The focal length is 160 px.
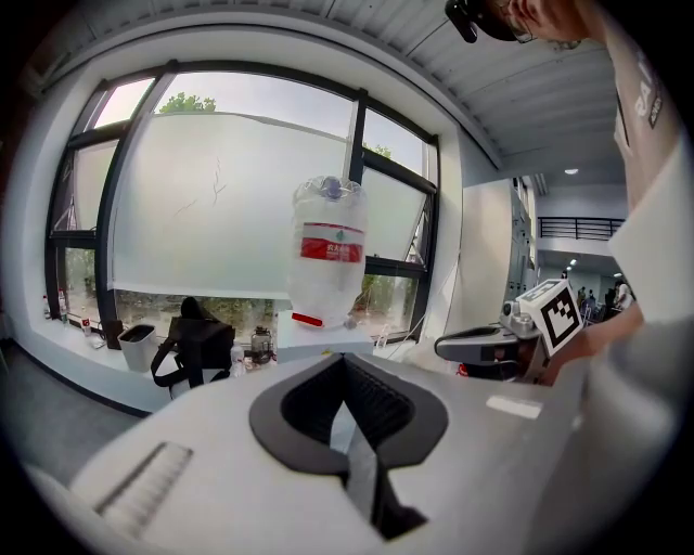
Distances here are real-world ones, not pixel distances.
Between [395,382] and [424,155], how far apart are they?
6.910 ft

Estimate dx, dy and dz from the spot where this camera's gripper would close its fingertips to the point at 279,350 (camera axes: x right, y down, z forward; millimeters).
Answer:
(-183, 143, 282)

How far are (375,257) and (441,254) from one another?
688 mm

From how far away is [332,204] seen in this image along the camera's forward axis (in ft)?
1.391

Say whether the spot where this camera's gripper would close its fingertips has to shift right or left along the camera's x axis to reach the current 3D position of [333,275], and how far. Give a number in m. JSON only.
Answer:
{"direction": "left", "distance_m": 0.042}

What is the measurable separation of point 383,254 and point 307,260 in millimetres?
985

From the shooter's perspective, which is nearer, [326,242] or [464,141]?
[326,242]

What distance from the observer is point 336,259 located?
44.4 centimetres

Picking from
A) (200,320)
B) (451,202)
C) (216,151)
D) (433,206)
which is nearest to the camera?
(200,320)

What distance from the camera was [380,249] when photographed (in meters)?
1.304

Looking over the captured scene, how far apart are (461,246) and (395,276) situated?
64.2 centimetres

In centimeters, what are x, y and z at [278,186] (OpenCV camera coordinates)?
(-43.3, -57.5, 93.2)

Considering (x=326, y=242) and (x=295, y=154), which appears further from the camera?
(x=295, y=154)

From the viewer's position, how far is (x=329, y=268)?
0.444m

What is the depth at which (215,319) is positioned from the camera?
0.747 metres

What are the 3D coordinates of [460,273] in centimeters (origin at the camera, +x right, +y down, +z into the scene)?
(96.8, -2.1, 121.8)

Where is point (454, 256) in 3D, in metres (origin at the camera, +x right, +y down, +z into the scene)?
(0.953, -0.174, 1.270)

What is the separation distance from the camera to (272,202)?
935mm

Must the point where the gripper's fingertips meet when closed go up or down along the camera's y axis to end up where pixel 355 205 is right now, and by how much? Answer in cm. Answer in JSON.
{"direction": "up", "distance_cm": 25.8}

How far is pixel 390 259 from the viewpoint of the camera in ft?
4.274

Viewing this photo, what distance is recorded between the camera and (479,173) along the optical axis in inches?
53.47

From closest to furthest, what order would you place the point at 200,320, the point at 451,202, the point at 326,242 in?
the point at 326,242 → the point at 200,320 → the point at 451,202

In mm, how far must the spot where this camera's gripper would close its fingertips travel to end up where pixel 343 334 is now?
416

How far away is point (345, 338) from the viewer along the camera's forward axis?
479mm

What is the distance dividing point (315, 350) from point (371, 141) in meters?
1.577

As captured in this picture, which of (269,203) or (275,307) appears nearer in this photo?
(269,203)

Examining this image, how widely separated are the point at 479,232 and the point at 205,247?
1.942m
